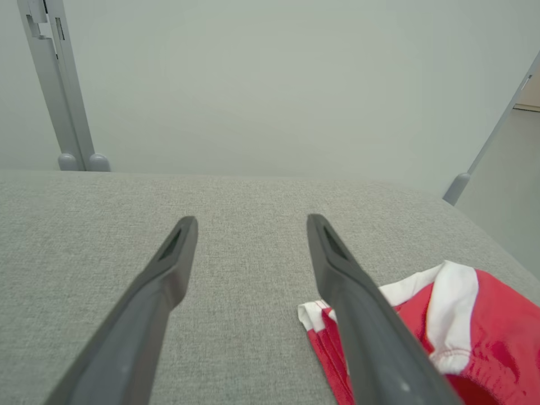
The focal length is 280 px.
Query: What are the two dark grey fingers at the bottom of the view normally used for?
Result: Gripping and picking up objects
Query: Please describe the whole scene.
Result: Two dark grey gripper fingers reach over a flat surface with a speckled grey covering. A crumpled red and white piece of fabric lies at the lower right. Pale panels with grey metal posts stand behind and beside the surface.
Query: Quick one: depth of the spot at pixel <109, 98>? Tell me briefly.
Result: Close to 20.5 inches.
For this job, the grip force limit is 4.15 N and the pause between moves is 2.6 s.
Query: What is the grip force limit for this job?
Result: 4.15 N
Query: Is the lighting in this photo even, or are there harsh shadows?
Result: Fairly even and soft
